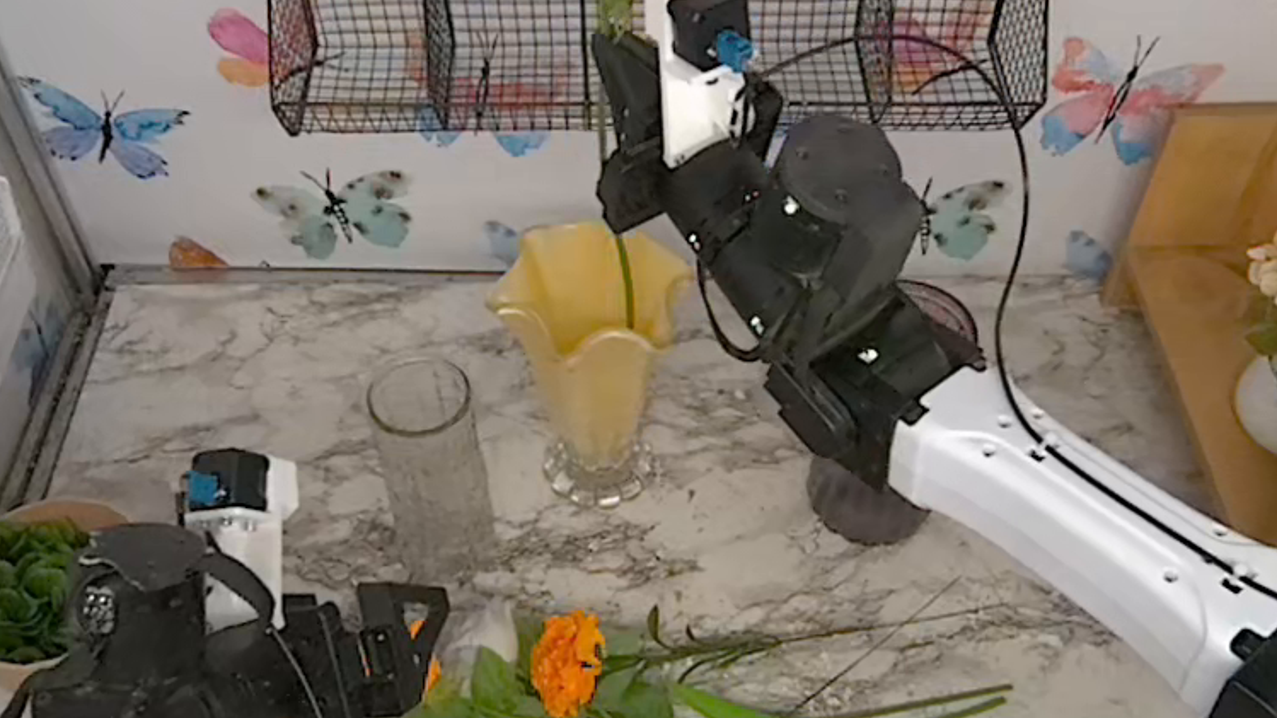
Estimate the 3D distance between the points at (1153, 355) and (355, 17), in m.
0.720
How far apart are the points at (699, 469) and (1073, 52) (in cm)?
47.5
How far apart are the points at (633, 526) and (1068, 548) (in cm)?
54.0
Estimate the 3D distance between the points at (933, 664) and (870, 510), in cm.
12.5
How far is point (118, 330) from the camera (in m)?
1.200
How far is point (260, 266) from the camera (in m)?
1.265
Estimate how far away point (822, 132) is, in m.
0.587
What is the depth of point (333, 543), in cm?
104.7
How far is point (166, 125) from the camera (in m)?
1.143
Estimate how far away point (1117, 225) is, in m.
1.171
